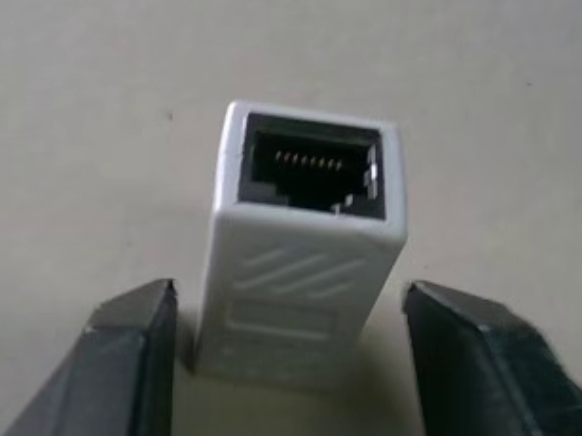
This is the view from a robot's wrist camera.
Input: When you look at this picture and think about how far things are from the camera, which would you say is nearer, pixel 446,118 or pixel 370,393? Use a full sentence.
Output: In the depth comparison of pixel 446,118 and pixel 370,393, the closer one is pixel 370,393.
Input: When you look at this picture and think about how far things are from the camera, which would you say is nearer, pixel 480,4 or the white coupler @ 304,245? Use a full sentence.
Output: In the depth comparison of pixel 480,4 and the white coupler @ 304,245, the closer one is the white coupler @ 304,245.
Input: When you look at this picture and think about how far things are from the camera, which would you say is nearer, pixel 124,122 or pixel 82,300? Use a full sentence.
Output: In the depth comparison of pixel 124,122 and pixel 82,300, the closer one is pixel 82,300.
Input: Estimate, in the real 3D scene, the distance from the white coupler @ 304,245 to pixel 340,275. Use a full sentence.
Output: The straight-line distance between the white coupler @ 304,245 and pixel 340,275 is 0.7cm.
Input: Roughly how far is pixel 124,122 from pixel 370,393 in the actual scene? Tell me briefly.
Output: The estimated distance from pixel 370,393 to pixel 124,122 is 6.2cm.
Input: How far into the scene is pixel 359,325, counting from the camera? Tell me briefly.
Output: The z-distance from the camera to pixel 359,325 is 9.8cm.
